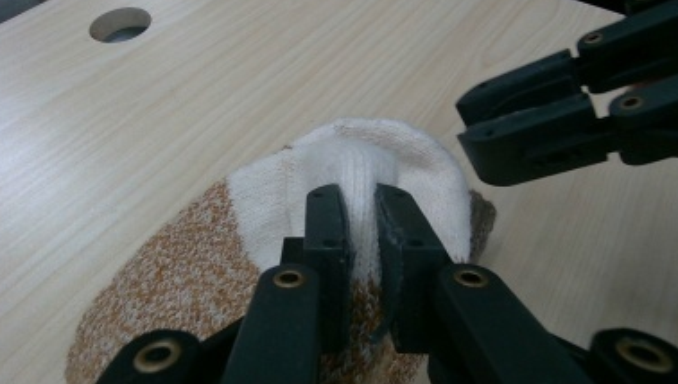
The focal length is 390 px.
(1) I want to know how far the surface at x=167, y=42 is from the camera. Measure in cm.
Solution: 29.6 cm
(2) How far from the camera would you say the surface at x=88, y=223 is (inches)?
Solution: 8.2 in
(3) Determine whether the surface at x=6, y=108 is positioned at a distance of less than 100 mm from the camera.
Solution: No
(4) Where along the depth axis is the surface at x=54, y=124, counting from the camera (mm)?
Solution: 247 mm
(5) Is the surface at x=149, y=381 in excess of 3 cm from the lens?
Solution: Yes
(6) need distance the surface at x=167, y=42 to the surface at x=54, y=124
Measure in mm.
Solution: 103 mm
